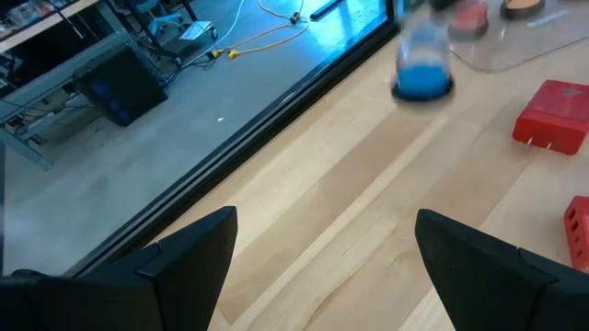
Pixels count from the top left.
Relative to the gripper, where exactly is the red block at (553,119): left/right, above/below, ahead/behind? right: 19.5 cm, up: 1.1 cm, forward: 14.0 cm
